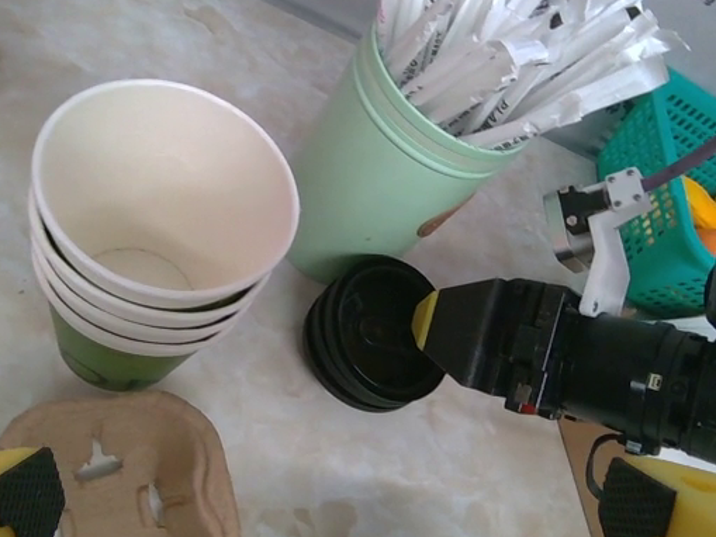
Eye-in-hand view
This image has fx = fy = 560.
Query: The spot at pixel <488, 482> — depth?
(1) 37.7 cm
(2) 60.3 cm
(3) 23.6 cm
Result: 1
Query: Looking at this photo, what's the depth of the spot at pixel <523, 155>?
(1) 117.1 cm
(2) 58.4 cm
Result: 2
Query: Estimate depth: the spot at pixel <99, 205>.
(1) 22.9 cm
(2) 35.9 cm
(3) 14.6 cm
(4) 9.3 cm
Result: 1
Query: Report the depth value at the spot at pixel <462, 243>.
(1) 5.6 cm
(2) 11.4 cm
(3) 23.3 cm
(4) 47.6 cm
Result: 4
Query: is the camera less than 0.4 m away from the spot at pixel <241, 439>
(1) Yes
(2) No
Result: 1
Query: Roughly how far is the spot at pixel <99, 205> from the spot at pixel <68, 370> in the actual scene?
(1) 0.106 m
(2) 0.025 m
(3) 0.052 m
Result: 1
